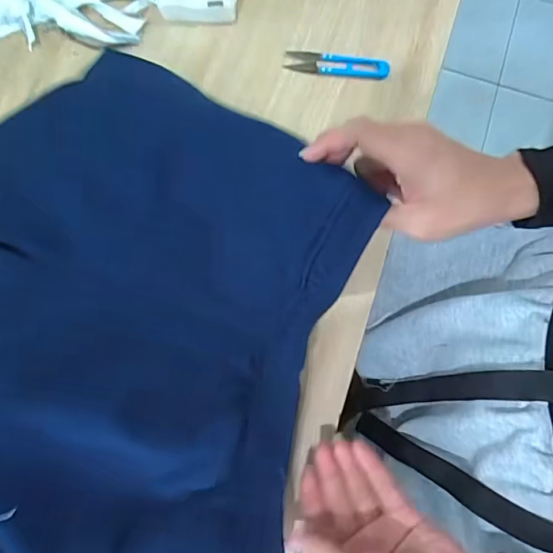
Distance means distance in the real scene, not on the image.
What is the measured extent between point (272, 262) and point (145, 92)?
0.723 feet

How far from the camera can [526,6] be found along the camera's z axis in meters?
1.62

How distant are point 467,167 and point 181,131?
254 millimetres

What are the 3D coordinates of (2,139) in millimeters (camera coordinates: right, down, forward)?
(-280, -140, 457)

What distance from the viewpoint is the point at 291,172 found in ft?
1.32

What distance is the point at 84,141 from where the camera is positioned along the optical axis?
1.424 feet

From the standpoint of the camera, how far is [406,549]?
1.139 feet

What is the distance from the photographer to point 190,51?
0.55 meters

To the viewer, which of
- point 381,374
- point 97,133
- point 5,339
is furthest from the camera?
point 381,374

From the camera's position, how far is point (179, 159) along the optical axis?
1.384 ft

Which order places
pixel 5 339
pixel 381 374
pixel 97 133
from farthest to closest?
1. pixel 381 374
2. pixel 97 133
3. pixel 5 339

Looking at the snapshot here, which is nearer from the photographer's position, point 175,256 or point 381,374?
point 175,256

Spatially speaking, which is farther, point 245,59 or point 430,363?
point 245,59

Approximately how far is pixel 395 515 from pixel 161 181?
0.35 m

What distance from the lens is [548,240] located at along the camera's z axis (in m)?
0.47

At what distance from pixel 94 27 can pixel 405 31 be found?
1.224ft

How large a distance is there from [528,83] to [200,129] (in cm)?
156.5

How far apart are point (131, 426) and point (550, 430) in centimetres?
31.7

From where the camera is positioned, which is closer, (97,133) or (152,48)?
(97,133)

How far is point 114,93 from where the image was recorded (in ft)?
1.49

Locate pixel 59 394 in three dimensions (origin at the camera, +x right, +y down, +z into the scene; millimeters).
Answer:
(-169, 92, 349)

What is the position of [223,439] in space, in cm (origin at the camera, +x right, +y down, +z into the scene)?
(-4.4, 13.3, 37.2)

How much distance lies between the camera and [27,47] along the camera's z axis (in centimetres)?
53.6
